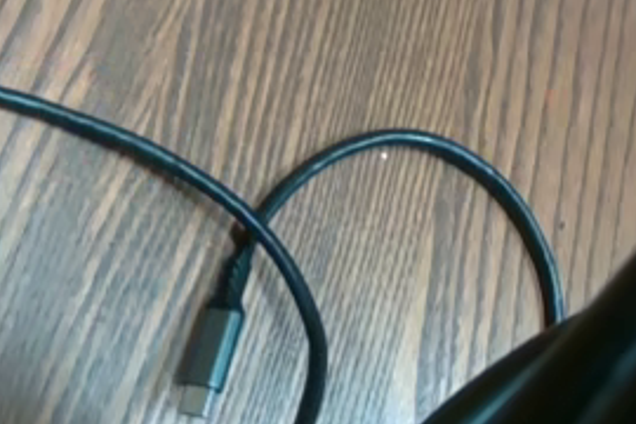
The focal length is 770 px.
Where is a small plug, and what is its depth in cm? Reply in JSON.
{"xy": [215, 333], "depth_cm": 19.9}
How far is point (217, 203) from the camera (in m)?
0.205
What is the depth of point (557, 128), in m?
0.259
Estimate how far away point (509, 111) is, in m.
0.251
